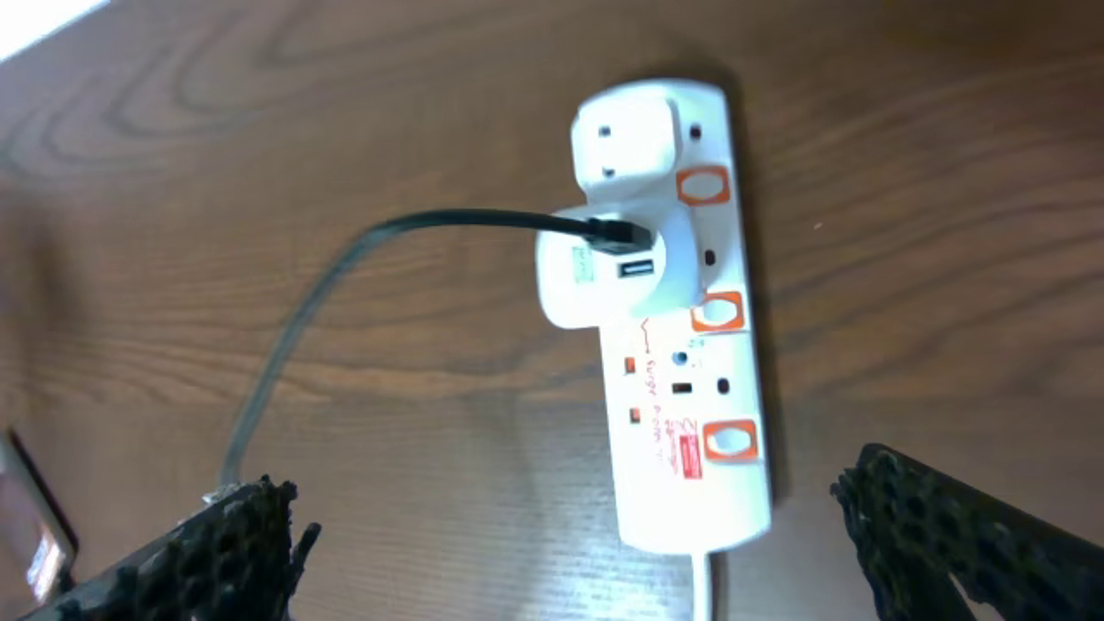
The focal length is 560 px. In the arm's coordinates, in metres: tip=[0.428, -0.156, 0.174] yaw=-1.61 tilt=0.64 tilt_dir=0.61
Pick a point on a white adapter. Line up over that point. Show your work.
White adapter: at (664, 295)
Spot straight below the gripper: (700, 415)
Offset right in the picture: about -0.008 m
Offset up in the picture: about 0.048 m
Picture right, in the arm's axes = (cos(yaw), sin(yaw)) = (cos(-1.61), sin(-1.61)) = (-0.039, -0.999)
Picture up, in the arm's axes = (-sin(yaw), cos(yaw)) = (0.999, -0.039)
Move = offset right * picture right + offset up * picture up = -0.008 * (-0.039, -0.999) + 0.048 * (0.999, -0.039) = (0.048, 0.006) m
New position = tip + move = (0.428, -0.156) + (0.048, 0.006) = (0.476, -0.150) m
Distance to move = sqrt(0.048^2 + 0.006^2) = 0.048 m
Lined up to begin with (within 0.02 m)? 0.048 >= 0.02, so no
